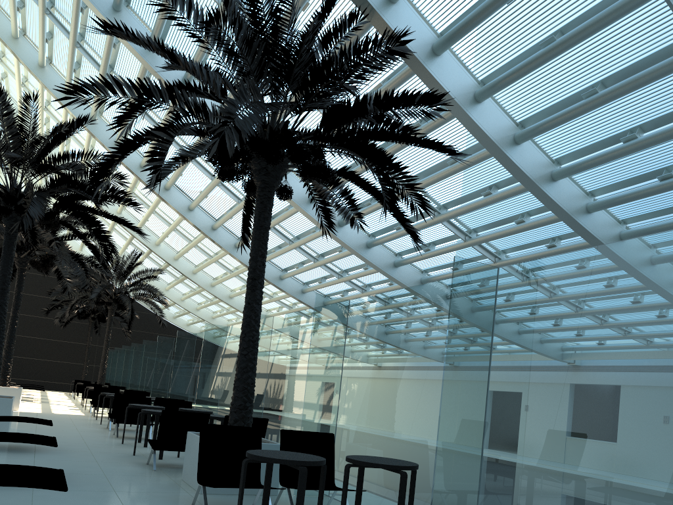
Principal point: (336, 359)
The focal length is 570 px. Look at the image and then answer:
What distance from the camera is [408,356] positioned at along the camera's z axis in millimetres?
6356

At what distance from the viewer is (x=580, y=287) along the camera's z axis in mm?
4408

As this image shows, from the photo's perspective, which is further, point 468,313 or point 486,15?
point 486,15

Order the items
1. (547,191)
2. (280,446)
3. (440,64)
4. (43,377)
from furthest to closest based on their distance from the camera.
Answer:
(43,377)
(547,191)
(440,64)
(280,446)

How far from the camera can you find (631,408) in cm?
390

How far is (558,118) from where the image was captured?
8.41 m

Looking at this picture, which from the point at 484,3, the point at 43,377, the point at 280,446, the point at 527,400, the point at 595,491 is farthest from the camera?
the point at 43,377

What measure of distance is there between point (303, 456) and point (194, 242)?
59.0 ft

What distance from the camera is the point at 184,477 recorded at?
298 inches

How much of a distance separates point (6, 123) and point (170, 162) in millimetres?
4156

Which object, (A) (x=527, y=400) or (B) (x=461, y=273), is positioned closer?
(A) (x=527, y=400)

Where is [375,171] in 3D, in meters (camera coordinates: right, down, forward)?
(0.48, -2.33, 7.10)

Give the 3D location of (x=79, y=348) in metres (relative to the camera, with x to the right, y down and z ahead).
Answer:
(-15.45, -0.66, 34.50)

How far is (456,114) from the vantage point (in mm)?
8874

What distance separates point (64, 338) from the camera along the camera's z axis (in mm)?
34103

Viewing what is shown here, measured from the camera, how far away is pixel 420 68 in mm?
8461

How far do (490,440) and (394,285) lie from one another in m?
12.2

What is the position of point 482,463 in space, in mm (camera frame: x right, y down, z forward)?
(1300, 935, 5118)

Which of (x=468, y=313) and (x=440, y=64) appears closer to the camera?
(x=468, y=313)

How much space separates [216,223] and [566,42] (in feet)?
43.8

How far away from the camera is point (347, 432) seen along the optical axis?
290 inches

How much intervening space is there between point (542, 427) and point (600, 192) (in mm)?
7071

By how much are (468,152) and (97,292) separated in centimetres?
1708
